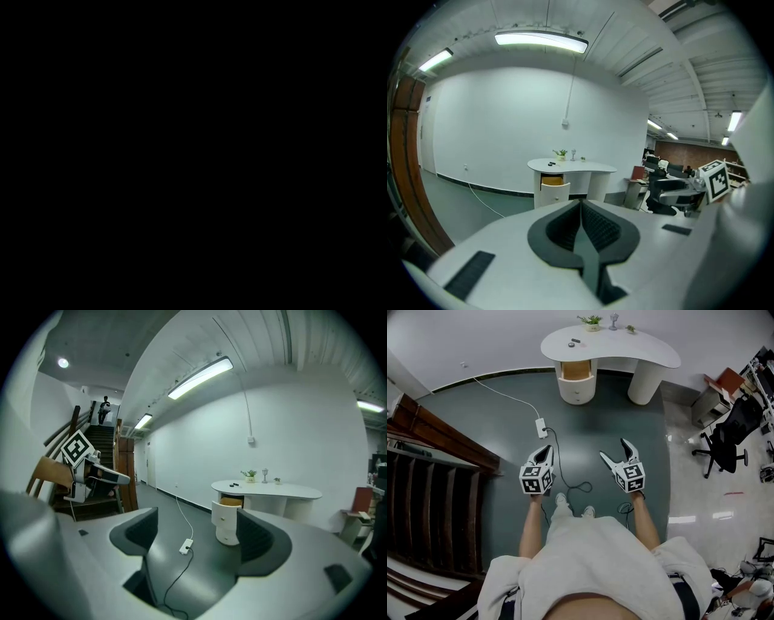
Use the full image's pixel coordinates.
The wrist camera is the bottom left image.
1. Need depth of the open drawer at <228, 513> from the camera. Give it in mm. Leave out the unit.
654
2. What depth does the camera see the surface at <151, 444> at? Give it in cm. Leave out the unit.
350.6
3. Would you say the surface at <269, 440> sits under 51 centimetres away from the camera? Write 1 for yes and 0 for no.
0
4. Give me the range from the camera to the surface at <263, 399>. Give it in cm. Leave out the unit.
100.8
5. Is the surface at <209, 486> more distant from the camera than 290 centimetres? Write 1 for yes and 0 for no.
0
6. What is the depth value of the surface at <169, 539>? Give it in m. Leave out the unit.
1.028
